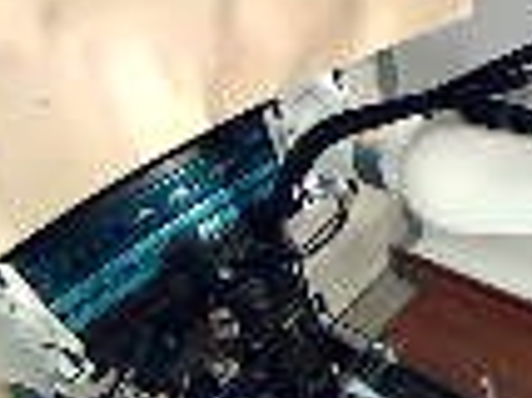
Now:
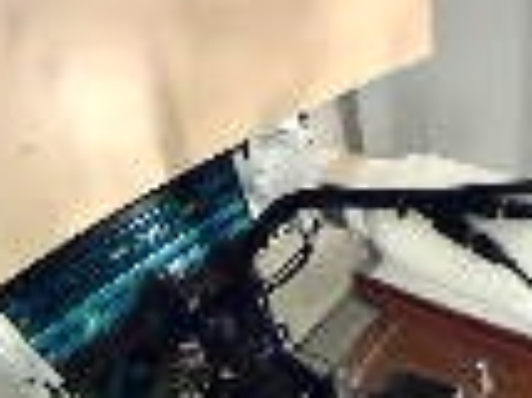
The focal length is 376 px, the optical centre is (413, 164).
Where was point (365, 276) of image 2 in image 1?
[404, 251]
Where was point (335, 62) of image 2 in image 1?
[370, 21]
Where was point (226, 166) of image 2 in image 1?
[257, 124]
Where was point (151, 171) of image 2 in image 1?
[178, 129]
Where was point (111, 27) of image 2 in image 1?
out of view
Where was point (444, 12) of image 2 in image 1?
out of view
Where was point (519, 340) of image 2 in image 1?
out of view
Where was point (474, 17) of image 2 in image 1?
out of view
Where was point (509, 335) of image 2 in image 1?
out of view
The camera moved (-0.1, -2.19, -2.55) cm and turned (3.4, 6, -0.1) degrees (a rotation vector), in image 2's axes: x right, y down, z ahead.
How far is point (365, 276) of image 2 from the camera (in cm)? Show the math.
Same point in image 1: (404, 251)
Lens distortion: small
Corrected for the turn = (404, 251) rotated by (-3.4, -6, 0.1) degrees = (364, 276)
Shift in x = 364 − 365 = -1 px, too small to triangulate
Estimated depth ≈ 184.1 cm
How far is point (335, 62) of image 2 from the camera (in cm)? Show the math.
Same point in image 1: (370, 21)
Lens distortion: too large to triangulate
Estimated depth ≈ 52.7 cm
